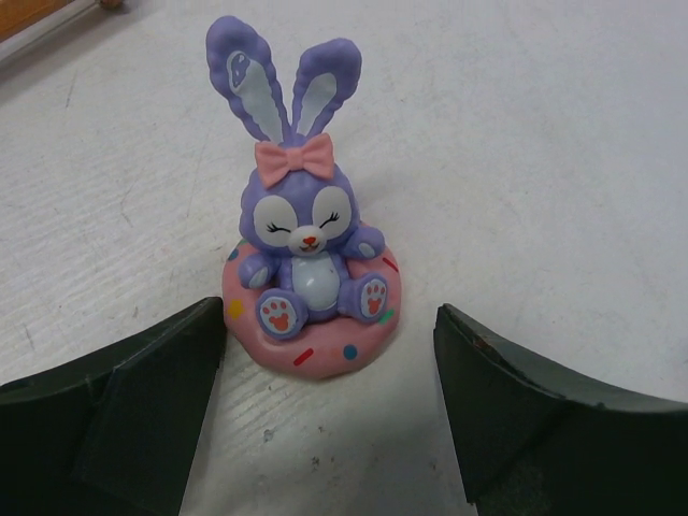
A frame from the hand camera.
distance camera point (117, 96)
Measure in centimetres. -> 18.6 centimetres
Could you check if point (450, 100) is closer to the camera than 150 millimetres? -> no
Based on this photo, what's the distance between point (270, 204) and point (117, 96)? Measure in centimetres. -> 11.9 centimetres
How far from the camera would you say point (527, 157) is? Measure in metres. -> 0.190 metres
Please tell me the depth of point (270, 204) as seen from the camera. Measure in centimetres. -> 11.9 centimetres
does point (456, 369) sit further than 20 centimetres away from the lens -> no
